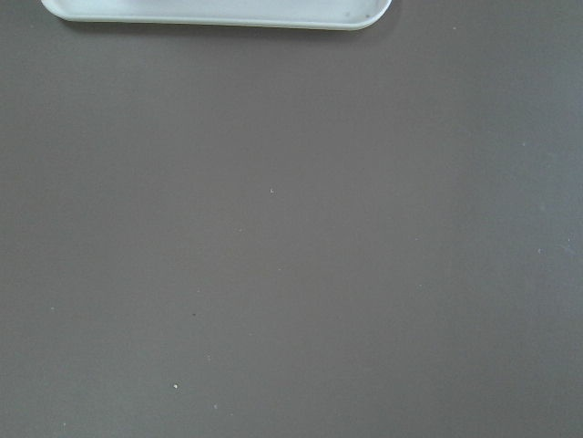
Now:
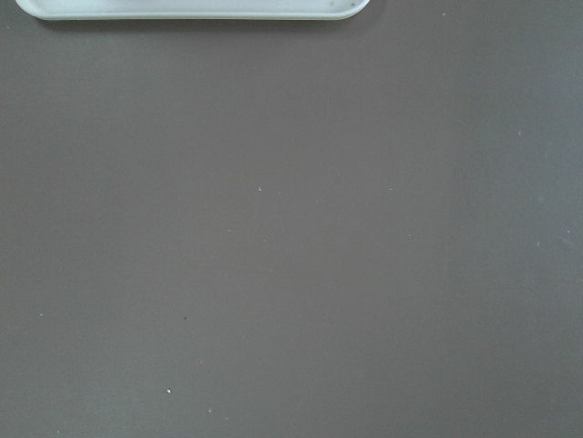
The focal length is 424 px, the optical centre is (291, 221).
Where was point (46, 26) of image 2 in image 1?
[68, 27]
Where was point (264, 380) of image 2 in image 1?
[270, 377]
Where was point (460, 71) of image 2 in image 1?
[468, 83]
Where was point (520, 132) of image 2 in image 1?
[524, 143]
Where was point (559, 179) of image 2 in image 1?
[561, 189]
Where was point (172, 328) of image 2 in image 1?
[181, 324]
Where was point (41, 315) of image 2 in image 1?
[51, 308]
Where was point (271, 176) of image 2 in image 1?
[283, 178]
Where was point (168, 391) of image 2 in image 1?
[175, 386]
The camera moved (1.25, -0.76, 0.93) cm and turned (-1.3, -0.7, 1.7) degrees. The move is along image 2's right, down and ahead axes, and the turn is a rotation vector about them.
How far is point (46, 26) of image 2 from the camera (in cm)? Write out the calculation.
In image 1: (68, 27)
Lens distortion: small
With the camera's turn undone = (68, 27) rotated by (1.3, 0.7, -1.7) degrees = (66, 23)
Shift in x = 66 - 46 = 20 px
Pixels from centre = 66 - 291 = -225 px
Depth = (focal length * move right - pixels from centre * move ahead) / shift = (424 * 1.25 - (-225) * 0.93) / 20 = (530 - (-209.25)) / 20 = 739.25 / 20 = 37.0 cm
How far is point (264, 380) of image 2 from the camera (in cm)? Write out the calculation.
In image 1: (270, 377)
Lens distortion: small
With the camera's turn undone = (270, 377) rotated by (1.3, 0.7, -1.7) degrees = (280, 367)
Shift in x = 280 - 264 = 16 px
Pixels from centre = 280 - 291 = -11 px
Depth = (focal length * move right - pixels from centre * move ahead) / shift = (424 * 1.25 - (-11) * 0.93) / 16 = (530 - (-10.23)) / 16 = 540.23 / 16 = 33.8 cm
